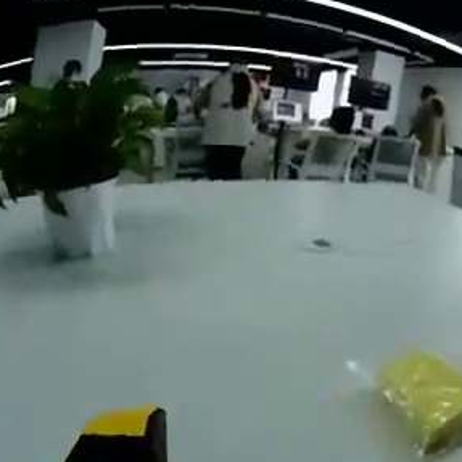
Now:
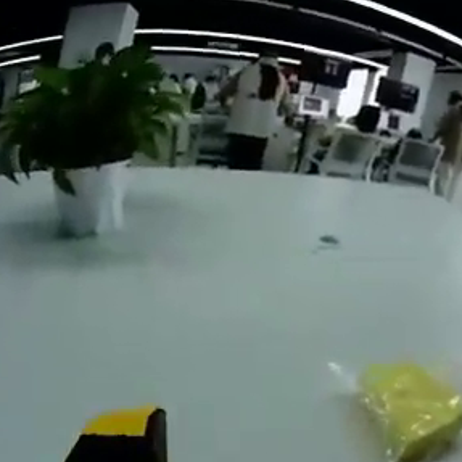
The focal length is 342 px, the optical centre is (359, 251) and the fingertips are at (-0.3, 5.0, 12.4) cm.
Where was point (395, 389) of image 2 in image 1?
[414, 380]
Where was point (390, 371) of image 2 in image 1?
[405, 363]
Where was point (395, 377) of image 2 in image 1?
[412, 369]
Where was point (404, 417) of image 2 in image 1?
[425, 407]
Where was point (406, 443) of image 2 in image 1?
[430, 431]
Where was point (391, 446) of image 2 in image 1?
[416, 436]
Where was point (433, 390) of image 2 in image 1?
[450, 377]
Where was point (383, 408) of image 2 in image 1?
[405, 400]
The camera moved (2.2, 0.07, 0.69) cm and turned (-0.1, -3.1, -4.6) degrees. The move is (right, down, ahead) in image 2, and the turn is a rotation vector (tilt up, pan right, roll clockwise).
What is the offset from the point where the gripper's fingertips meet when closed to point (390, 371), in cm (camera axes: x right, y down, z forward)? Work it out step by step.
Match in image 1: (405, 363)
Lens distortion: small
Corrected for the turn = (405, 363) rotated by (0.1, 3.1, 4.6) degrees = (415, 367)
Shift in x = 415 − 390 = 25 px
Pixels from centre = 415 − 359 = 56 px
Depth = (focal length × move right − pixels from centre × move ahead) / shift = (342 × 2.2 − 56 × 0.69) / 25 = (752.4 − 38.64) / 25 = 713.76 / 25 = 28.6 cm
Right of the camera ≈ 2.7 cm
Down from the camera ≈ 10.4 cm
Offset = (right, down, depth) − fingertips = (2.7, 10.4, 28.6) − (-0.3, 5.0, 12.4) = (3.0, 5.4, 16.2) cm
Between the fingers? no
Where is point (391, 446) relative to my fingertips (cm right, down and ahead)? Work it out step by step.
Match in image 1: (416, 436)
Lens distortion: large, but it has little effect on this depth
Corrected for the turn = (416, 436) rotated by (0.1, 3.1, 4.6) degrees = (420, 442)
Shift in x = 420 − 391 = 29 px
Pixels from centre = 420 − 359 = 61 px
Depth = (focal length × move right − pixels from centre × move ahead) / shift = (342 × 2.2 − 61 × 0.69) / 29 = (752.4 − 42.09) / 29 = 710.31 / 29 = 24.5 cm
Right of the camera ≈ 2.6 cm
Down from the camera ≈ 15.9 cm
Offset = (right, down, depth) − fingertips = (2.6, 15.9, 24.5) − (-0.3, 5.0, 12.4) = (2.9, 10.9, 12.1) cm
Between the fingers? no
